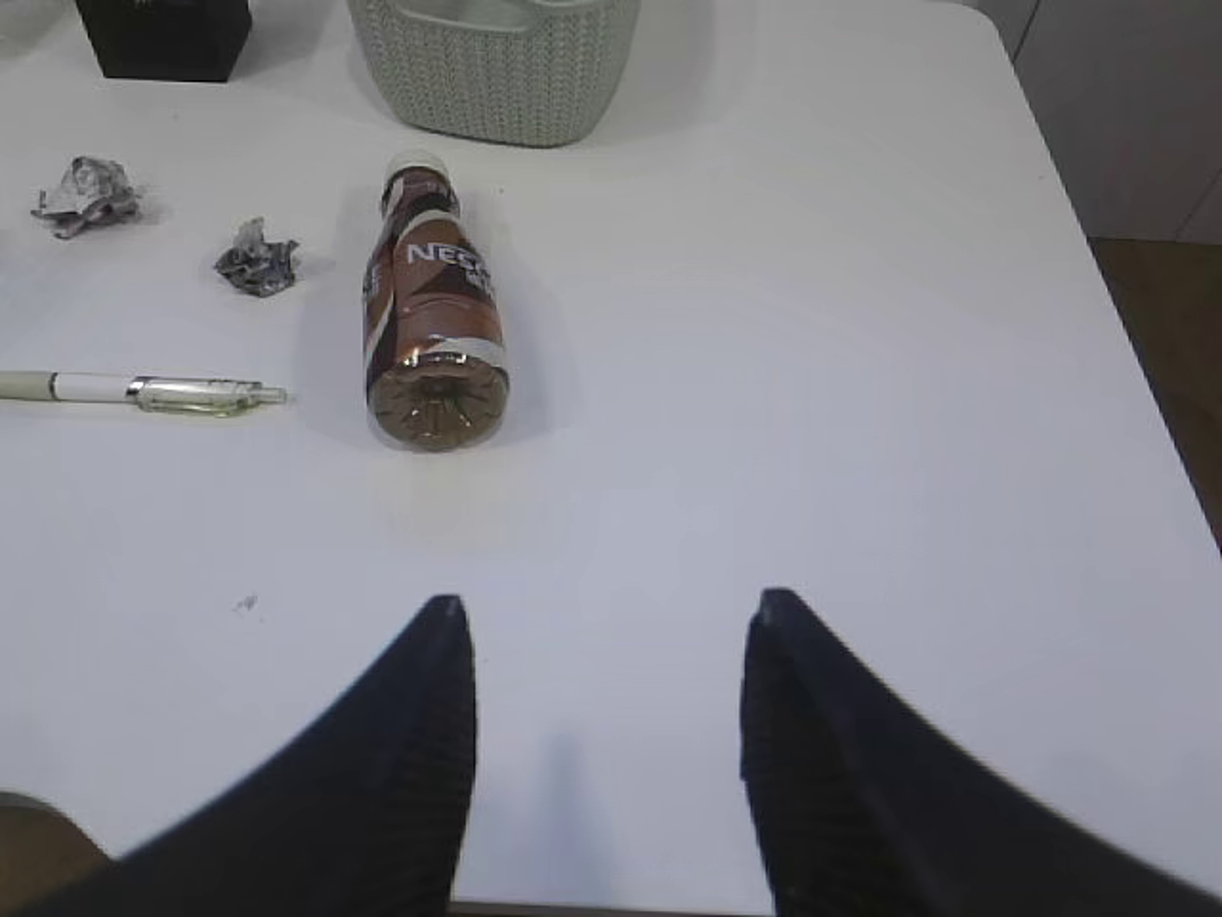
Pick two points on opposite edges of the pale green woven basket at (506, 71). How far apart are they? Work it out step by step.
Physical size ≈ 13.8 cm
Edges: (371, 73), (621, 73)
Size in pixels = 621 - 371 = 250 px
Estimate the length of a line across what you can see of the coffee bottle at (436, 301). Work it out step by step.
Physical size ≈ 5.3 cm
Edges: (365, 301), (493, 301)
Size in pixels = 493 - 365 = 128 px
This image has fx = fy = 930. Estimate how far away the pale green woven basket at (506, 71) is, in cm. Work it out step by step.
Depth = focal length · physical size / size in pixels = 930 · 13.8 / 250 = 51.3 cm
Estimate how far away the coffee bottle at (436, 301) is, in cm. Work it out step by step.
Depth = focal length · physical size / size in pixels = 930 · 5.3 / 128 = 38.5 cm
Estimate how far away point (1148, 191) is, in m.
1.59
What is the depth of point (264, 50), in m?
0.58
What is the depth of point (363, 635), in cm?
35.0
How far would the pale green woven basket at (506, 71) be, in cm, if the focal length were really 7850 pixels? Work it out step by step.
Depth = focal length · physical size / size in pixels = 7850 · 13.8 / 250 = 433.3 cm
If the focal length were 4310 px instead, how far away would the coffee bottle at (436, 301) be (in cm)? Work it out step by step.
Depth = focal length · physical size / size in pixels = 4310 · 5.3 / 128 = 178.5 cm
